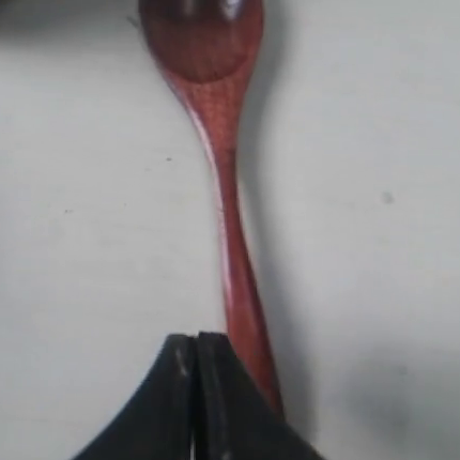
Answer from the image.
Along the approach vector, what's the offset from the TCP to the wooden spoon at <203, 39> (centimeters)? Answer in a sentence.
Only counting the approach direction, the wooden spoon at <203, 39> is forward of the fingertip plane by 8.6cm.
How far to the left or right of where the gripper is pointing is the spoon handle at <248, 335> (centimeters)? Answer in a sentence.
To be in line with the spoon handle, the fingertips should slide 1.6cm to the right.
What move in the plane normal to the approach direction makes the tool tip face the wooden spoon at <203, 39> head-on (centimeters)? Answer in a sentence.
Along its own axes, the gripper should go toward the wooden spoon at <203, 39> by 0.2cm to the right and 7.0cm up.
With 9.9cm more along my pointing direction, would I still be short of the spoon handle? Reply YES or NO.
NO
